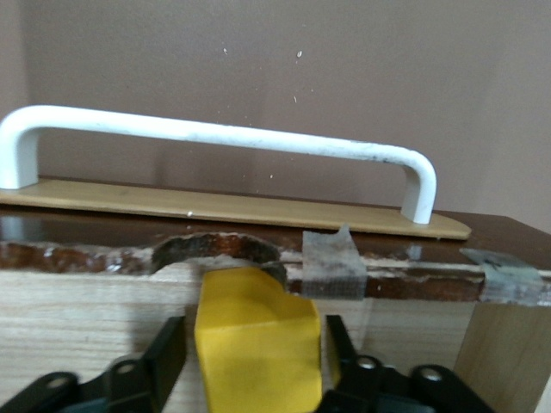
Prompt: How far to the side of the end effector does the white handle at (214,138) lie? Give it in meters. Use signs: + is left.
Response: 0.012

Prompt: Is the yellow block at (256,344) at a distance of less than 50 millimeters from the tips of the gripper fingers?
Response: yes

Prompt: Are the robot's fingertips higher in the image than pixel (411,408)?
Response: yes

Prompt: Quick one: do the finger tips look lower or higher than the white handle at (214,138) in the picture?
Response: lower

